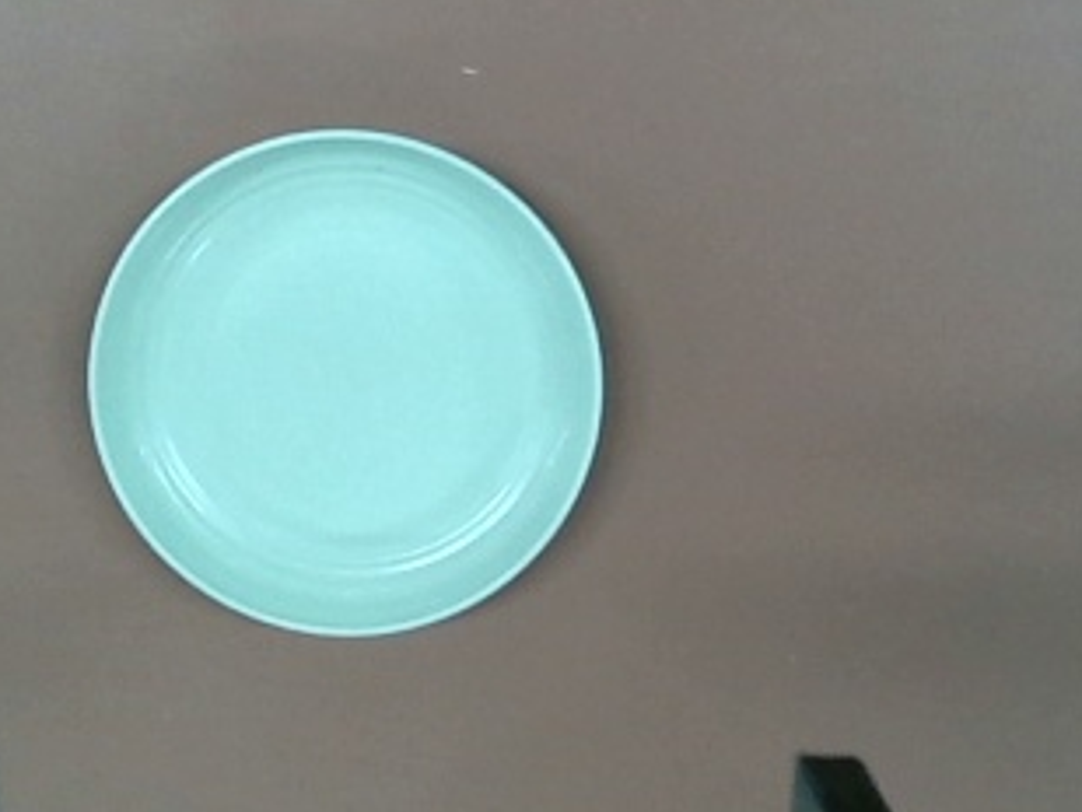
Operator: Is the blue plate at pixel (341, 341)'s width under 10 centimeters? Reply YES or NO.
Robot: NO
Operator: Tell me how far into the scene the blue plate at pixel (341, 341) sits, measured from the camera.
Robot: It's 53.9 centimeters away.
